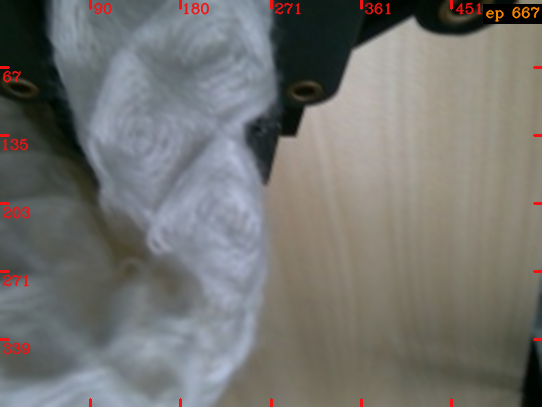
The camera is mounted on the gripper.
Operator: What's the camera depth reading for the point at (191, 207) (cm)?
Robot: roughly 7.1 centimetres
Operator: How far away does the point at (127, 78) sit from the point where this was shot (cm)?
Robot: roughly 5.8 centimetres
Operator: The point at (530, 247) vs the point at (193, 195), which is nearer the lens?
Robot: the point at (193, 195)
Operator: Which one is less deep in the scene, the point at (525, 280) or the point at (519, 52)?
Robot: the point at (519, 52)
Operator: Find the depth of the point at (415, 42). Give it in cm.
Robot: roughly 13.1 centimetres
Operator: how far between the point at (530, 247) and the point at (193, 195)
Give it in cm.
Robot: roughly 16.3 centimetres
